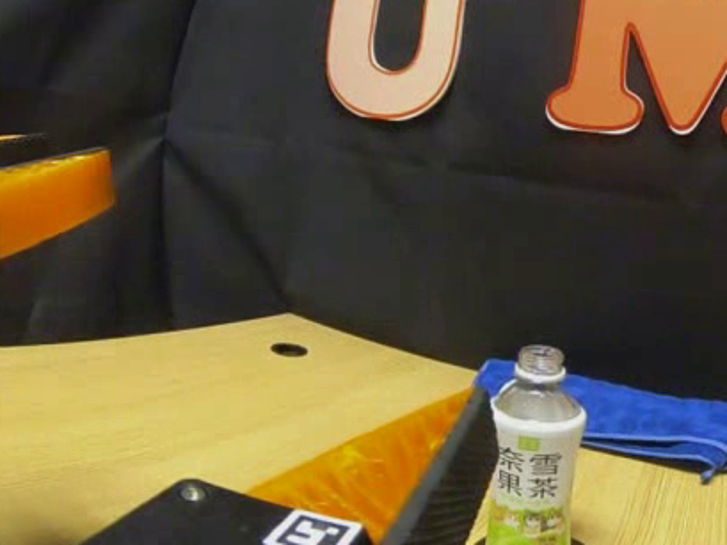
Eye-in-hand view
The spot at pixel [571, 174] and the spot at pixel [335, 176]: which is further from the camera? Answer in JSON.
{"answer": "spot at pixel [335, 176]"}
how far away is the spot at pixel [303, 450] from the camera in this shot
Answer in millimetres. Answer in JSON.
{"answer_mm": 582}
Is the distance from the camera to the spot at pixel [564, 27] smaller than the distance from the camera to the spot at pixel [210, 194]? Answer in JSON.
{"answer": true}
